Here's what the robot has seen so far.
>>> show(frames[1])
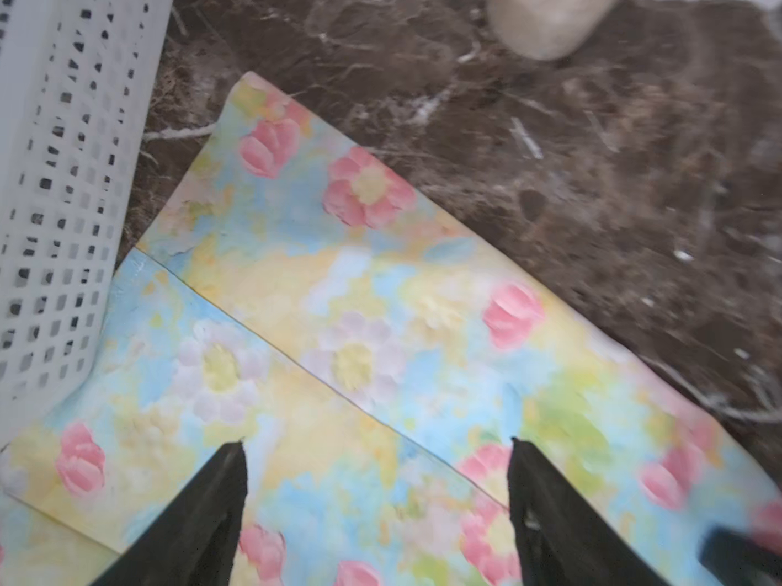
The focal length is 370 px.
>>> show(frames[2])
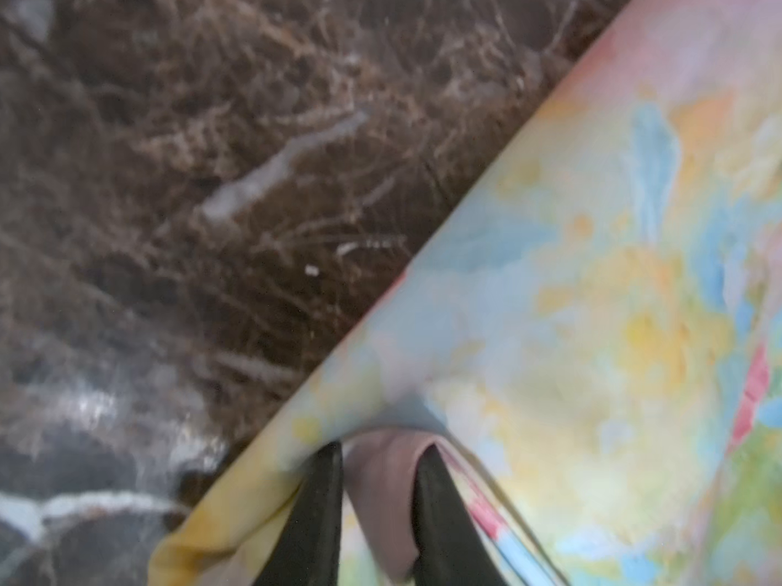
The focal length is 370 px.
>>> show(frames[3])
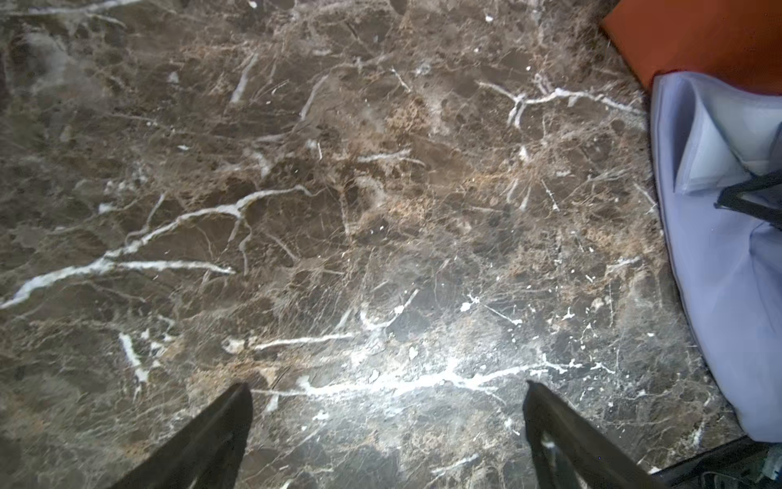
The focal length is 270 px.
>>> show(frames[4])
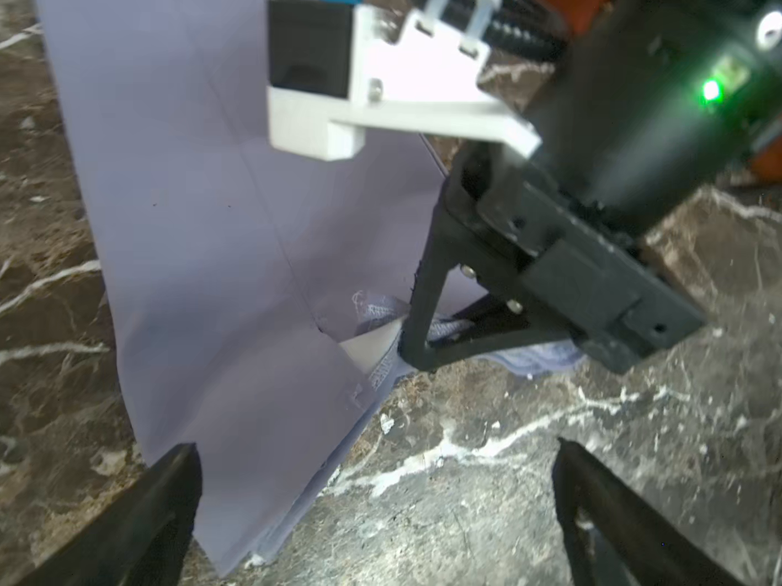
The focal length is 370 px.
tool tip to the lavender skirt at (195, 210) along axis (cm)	16
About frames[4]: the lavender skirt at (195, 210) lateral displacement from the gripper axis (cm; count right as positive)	-12
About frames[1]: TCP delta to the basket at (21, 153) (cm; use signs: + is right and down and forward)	-13, -6, 7
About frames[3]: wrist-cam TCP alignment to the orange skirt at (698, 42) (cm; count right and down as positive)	29, -13
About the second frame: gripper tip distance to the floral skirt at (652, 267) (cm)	9
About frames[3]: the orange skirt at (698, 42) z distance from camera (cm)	25
